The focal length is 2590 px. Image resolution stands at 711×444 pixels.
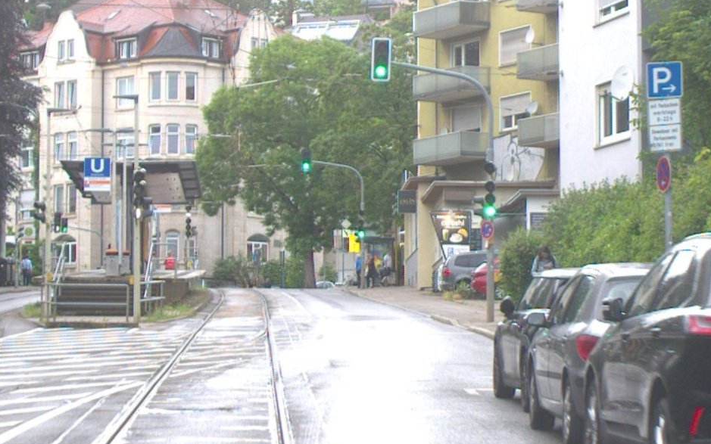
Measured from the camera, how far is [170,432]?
21941mm

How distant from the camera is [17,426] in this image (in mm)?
22693

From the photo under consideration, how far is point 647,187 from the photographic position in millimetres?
48643

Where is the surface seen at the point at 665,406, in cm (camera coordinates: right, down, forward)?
(182, 108, 1531)

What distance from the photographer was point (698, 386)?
14718 mm

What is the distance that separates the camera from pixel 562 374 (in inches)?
902

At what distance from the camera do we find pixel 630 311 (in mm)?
17301

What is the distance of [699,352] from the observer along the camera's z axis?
14753mm

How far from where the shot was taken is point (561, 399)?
2295 centimetres

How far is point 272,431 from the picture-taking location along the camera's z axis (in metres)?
22.1
